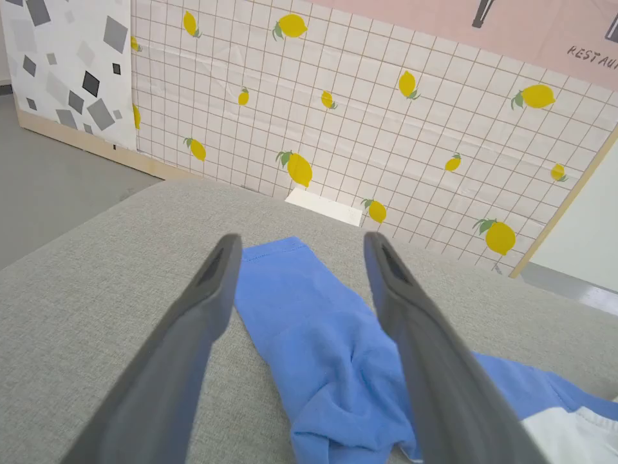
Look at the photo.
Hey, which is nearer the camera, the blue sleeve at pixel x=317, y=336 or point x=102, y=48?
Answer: blue sleeve at pixel x=317, y=336
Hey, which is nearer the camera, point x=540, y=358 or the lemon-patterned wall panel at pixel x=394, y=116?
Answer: point x=540, y=358
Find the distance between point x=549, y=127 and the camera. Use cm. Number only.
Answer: 74.2
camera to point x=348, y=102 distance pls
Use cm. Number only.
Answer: 81.7
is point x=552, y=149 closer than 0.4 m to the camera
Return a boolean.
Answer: False
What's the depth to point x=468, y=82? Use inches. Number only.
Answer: 29.0
